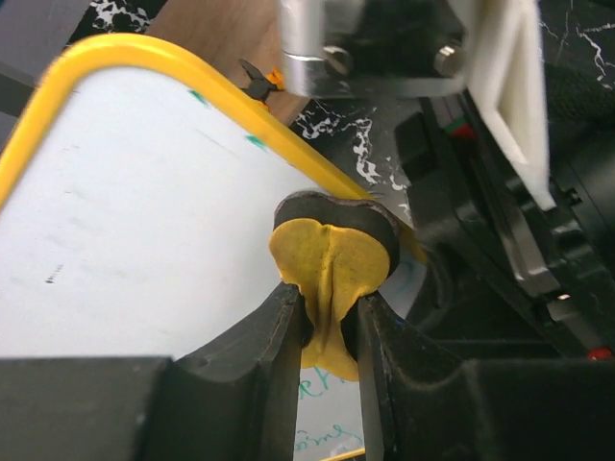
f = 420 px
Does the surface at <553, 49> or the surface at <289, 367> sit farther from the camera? the surface at <553, 49>
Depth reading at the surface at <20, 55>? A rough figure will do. 535 mm
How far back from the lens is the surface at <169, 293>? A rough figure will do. 162 mm
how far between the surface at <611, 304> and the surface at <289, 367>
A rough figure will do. 85 mm
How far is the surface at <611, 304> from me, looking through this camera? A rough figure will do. 101 mm
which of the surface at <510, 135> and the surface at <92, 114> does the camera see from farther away the surface at <92, 114>
